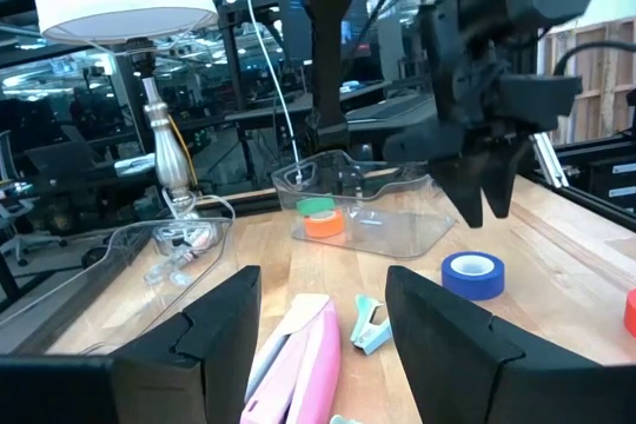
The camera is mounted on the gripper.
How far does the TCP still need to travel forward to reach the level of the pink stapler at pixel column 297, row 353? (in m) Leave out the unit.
0.162
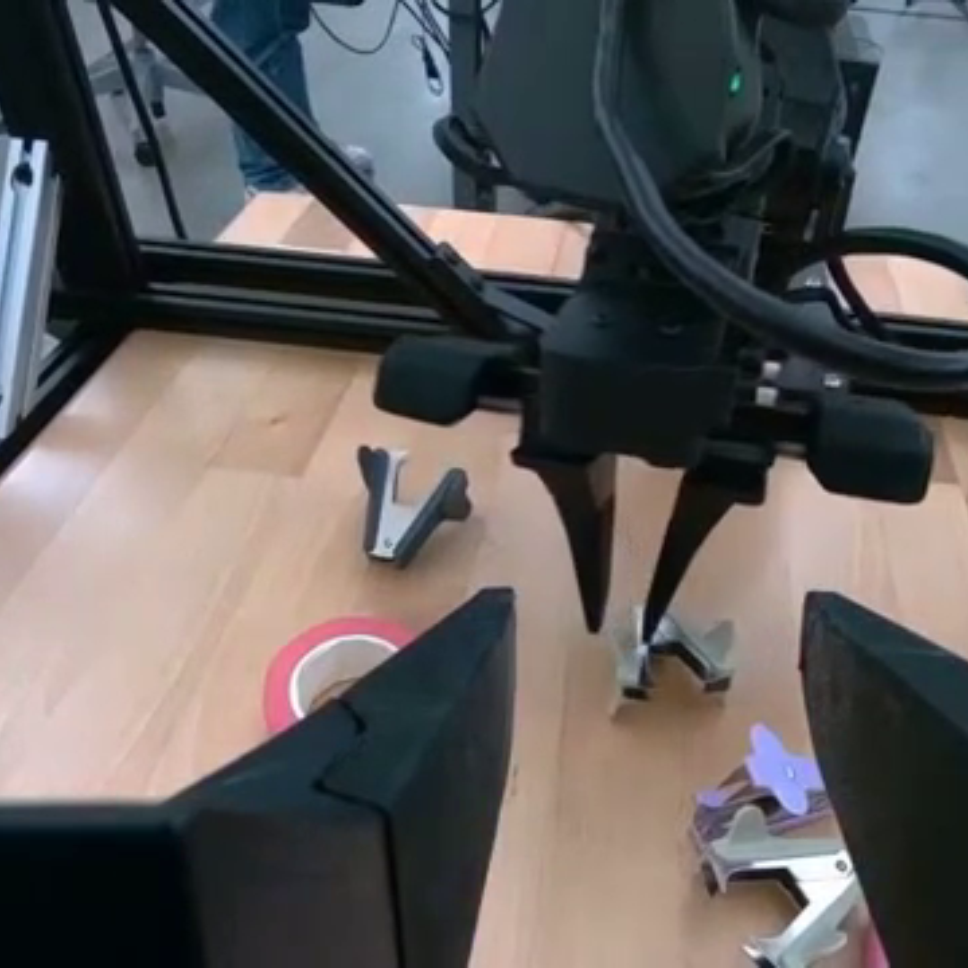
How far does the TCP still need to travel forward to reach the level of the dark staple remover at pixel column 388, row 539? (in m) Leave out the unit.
0.250
